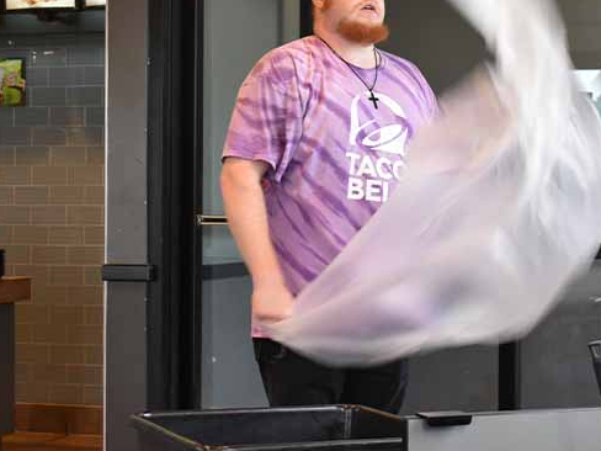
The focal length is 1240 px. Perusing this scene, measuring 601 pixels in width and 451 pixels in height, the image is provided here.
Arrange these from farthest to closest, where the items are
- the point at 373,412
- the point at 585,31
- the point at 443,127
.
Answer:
1. the point at 585,31
2. the point at 443,127
3. the point at 373,412

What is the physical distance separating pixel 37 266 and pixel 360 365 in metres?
4.79

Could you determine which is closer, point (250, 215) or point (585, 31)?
point (250, 215)

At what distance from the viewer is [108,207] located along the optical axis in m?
3.92

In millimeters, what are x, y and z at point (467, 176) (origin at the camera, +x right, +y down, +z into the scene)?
(302, -88, 2233)

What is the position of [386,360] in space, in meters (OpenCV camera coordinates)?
(0.16, 0.25, 2.31)

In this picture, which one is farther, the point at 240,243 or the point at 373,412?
the point at 240,243

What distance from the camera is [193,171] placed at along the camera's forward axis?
3.96 metres

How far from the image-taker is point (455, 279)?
7.20 ft

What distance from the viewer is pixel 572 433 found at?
161 cm

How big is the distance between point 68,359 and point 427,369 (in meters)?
3.48

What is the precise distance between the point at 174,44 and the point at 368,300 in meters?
1.91

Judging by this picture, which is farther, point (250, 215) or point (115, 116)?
point (115, 116)

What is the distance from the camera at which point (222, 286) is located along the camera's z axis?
403 cm

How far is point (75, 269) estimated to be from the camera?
686 cm

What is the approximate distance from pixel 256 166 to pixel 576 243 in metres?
0.73

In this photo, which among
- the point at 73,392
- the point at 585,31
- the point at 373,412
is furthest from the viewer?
the point at 73,392

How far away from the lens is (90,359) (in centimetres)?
683

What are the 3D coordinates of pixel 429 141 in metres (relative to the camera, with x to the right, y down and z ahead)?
(0.24, -0.16, 2.29)

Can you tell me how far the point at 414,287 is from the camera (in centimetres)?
220

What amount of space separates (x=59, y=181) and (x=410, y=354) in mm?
4843

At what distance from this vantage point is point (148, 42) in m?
3.90

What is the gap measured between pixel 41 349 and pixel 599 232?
5089 mm
